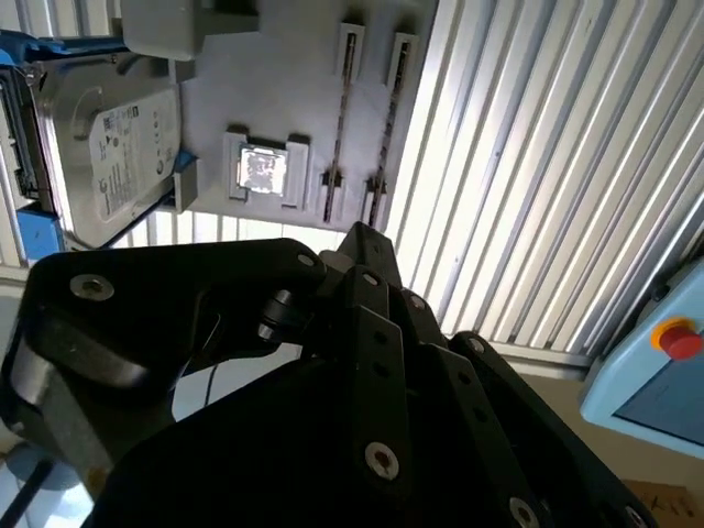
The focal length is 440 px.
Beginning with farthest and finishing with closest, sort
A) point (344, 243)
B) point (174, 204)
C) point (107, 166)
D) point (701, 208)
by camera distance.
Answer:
point (701, 208) > point (174, 204) > point (107, 166) > point (344, 243)

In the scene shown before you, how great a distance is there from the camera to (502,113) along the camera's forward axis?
330 mm

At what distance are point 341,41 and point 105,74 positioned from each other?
14.4 centimetres

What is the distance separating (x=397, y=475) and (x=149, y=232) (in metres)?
0.377

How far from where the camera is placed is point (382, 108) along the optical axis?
0.322 meters

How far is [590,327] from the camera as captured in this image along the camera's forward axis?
43.0 centimetres

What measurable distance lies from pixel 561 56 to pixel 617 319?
0.260 metres

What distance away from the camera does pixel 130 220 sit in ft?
0.895

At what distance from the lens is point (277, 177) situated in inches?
13.29

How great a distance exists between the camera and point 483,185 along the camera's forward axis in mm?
359

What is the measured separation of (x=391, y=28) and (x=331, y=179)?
113mm

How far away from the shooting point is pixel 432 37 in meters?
0.305

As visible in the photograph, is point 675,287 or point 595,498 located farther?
point 675,287

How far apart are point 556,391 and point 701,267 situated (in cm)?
19.3

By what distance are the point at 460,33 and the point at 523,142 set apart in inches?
3.78

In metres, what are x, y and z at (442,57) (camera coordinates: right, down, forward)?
(0.066, -0.148, 0.311)

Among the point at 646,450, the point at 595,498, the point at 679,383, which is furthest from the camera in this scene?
the point at 646,450

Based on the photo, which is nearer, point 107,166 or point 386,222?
point 107,166

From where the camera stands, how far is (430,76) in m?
0.318

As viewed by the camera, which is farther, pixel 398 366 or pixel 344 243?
pixel 344 243

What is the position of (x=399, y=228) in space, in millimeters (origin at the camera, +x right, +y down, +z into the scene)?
(42, -30, 380)

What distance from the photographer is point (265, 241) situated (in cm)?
11.2

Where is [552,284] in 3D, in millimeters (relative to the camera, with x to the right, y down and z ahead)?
(188, 20, 405)
